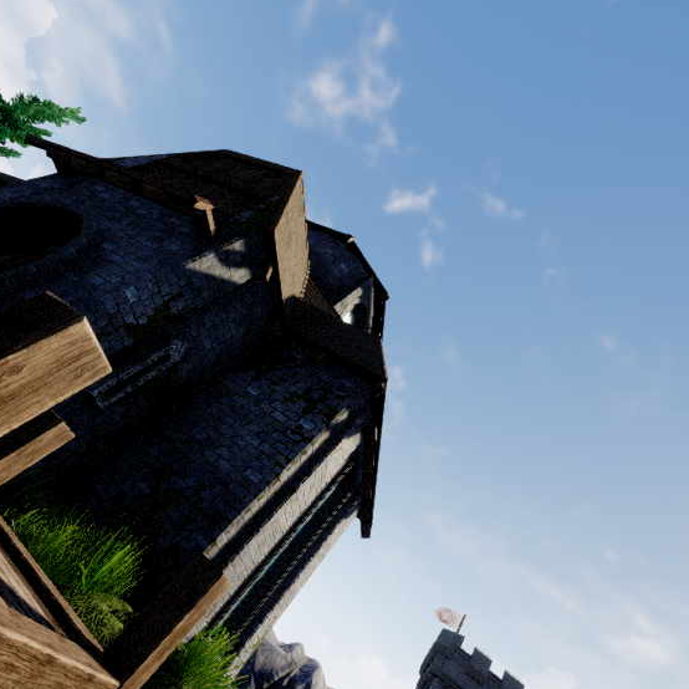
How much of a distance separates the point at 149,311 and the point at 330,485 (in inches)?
227

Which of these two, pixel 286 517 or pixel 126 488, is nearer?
pixel 126 488

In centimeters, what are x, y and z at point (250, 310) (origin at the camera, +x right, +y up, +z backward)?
(-221, 80, -952)

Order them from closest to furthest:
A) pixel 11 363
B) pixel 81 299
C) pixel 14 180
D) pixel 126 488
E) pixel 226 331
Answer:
1. pixel 11 363
2. pixel 81 299
3. pixel 126 488
4. pixel 226 331
5. pixel 14 180

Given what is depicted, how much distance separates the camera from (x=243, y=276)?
8.61 meters

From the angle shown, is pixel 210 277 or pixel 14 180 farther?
pixel 14 180

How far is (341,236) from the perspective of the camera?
15.2m

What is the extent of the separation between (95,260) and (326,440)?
5604 mm

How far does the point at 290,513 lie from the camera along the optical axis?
319 inches

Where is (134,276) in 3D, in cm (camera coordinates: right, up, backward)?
(-357, 115, -699)

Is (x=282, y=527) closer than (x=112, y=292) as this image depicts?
No

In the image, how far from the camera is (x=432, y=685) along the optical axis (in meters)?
29.7

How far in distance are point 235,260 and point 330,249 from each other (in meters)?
7.12

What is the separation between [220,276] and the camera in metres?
8.12

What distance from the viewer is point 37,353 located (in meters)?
1.70

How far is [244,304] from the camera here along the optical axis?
9264 millimetres

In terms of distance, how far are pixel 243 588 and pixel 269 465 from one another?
2804 millimetres

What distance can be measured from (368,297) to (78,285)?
10.6m

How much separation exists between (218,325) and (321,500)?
480 centimetres

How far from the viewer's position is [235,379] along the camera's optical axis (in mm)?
9357

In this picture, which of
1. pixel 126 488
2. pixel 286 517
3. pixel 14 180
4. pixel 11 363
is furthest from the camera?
pixel 14 180

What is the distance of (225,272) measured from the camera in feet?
26.9

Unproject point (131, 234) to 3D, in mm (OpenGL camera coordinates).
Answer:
(-4292, 2206, -8278)
